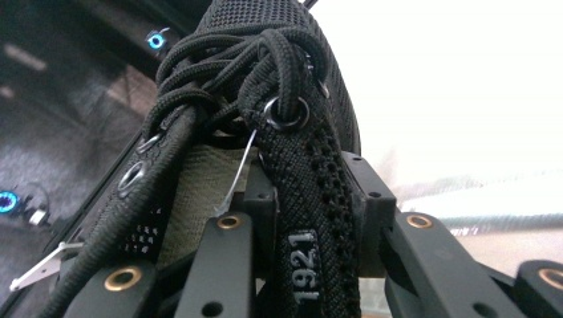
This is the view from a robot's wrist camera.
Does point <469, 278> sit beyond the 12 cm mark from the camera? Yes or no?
No.

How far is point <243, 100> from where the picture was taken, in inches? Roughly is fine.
3 in or so.

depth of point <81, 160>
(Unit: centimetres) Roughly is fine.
111 cm or so.

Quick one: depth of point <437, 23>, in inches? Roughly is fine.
Around 23 in.

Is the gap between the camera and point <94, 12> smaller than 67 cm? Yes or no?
No.

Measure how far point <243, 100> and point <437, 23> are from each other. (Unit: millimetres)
Approximately 642 mm.

